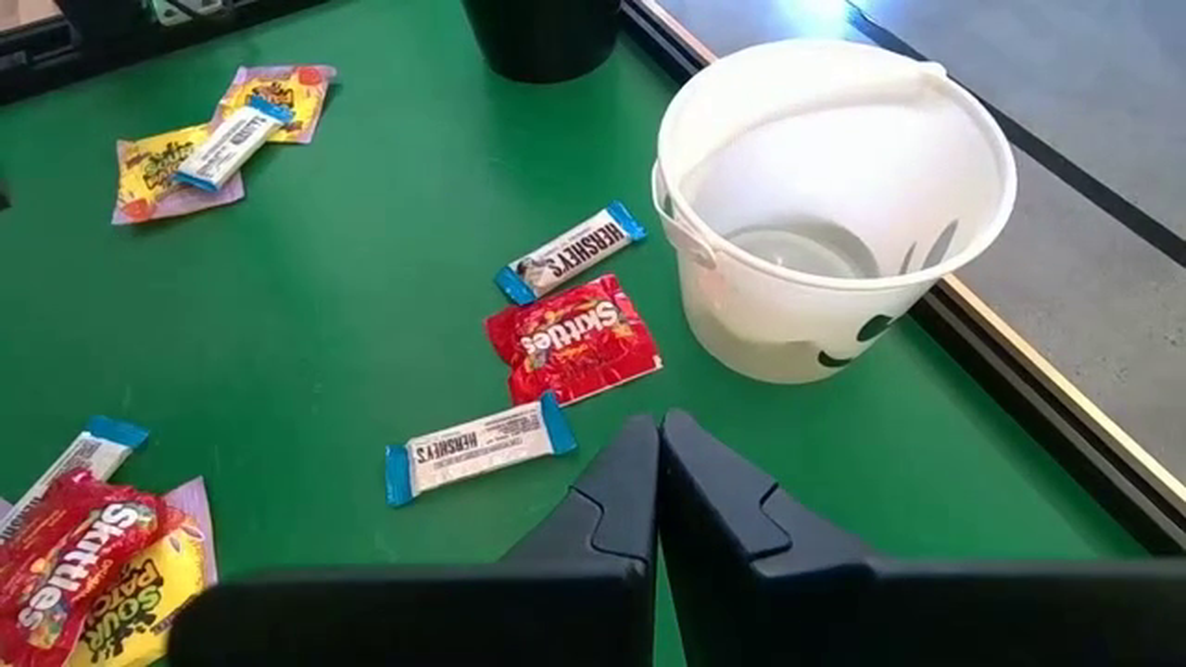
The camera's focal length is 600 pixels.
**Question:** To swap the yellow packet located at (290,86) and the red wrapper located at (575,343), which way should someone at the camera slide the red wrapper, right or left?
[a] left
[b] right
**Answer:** [a]

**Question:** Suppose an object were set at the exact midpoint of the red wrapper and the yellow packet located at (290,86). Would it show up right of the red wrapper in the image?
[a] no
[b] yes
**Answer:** [a]

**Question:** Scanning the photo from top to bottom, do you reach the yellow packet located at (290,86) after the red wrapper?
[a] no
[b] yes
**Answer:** [a]

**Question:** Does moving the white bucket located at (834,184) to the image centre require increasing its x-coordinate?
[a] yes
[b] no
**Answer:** [b]

